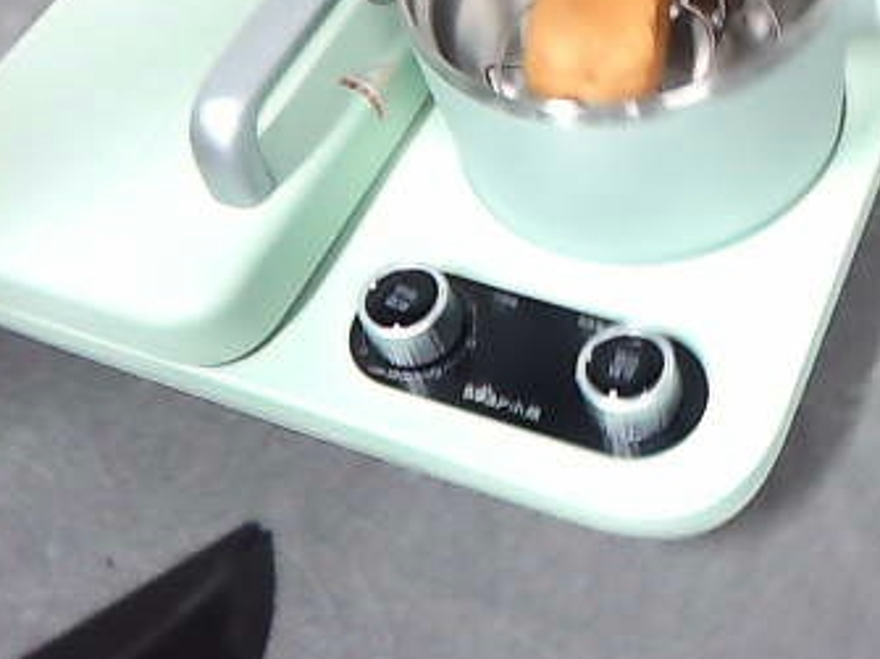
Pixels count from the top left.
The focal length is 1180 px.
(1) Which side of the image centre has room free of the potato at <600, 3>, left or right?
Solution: left
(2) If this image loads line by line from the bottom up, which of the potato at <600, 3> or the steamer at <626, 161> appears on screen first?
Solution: the steamer
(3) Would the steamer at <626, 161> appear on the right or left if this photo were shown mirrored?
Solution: left
